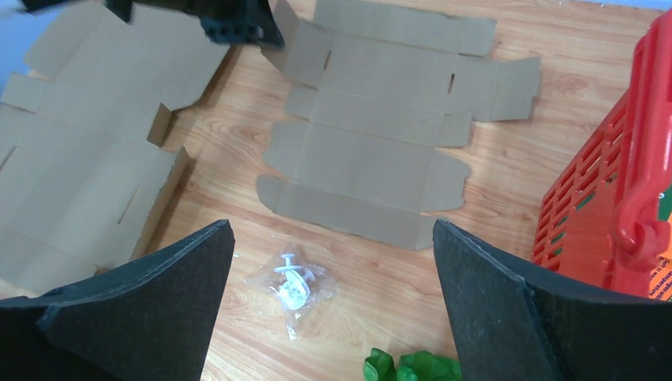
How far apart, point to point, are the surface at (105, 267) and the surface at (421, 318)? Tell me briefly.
Straight line: 412 millimetres.
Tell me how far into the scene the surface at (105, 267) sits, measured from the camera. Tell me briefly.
Around 451 millimetres.
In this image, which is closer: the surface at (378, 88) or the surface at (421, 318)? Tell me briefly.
The surface at (421, 318) is closer to the camera.
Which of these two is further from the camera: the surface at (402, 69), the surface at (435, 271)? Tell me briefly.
The surface at (402, 69), I'd say.
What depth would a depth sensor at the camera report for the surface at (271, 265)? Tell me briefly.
Roughly 421 millimetres from the viewpoint.
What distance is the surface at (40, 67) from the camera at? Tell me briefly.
I'd estimate 586 millimetres.
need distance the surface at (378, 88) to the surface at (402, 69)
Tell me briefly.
I get 46 millimetres.
